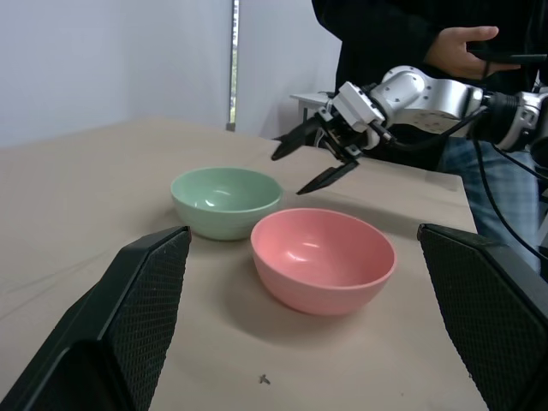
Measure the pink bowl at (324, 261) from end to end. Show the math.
Real span ≈ 12.2 cm
Edges: (254, 261), (396, 261)
Span in pixels = 396 − 254 = 142 px
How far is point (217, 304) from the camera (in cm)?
30.4
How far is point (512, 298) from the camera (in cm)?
6.3
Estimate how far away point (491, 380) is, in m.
0.069
